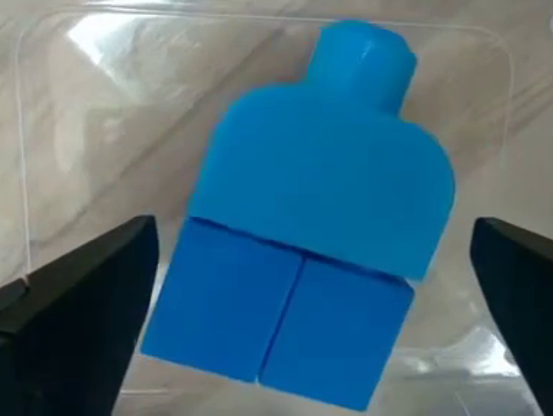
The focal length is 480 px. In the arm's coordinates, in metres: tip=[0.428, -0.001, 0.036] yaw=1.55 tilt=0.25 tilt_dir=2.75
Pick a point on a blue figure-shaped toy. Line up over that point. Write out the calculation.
Blue figure-shaped toy: pixel (321, 197)
Going straight down, the gripper lands at: (314, 228)
Offset right in the image ≈ 0.001 m
Offset up in the image ≈ 0.008 m
Image right, in the arm's axes = (cos(yaw), sin(yaw)) = (cos(1.55), sin(1.55)) = (0.021, 1.000)
Image up, in the arm's axes = (-sin(yaw), cos(yaw)) = (-1.000, 0.021)
Move = offset right × image right + offset up × image up = 0.001 × (0.021, 1.000) + 0.008 × (-1.000, 0.021) = (-0.008, 0.001) m
Goal = tip + move = (0.428, -0.001) + (-0.008, 0.001) = (0.420, 0.000) m
Length of the move = √((-0.008)² + 0.001²) = 0.008 m
Lined up to begin with (within 0.02 m)? 0.008 < 0.02, so yes
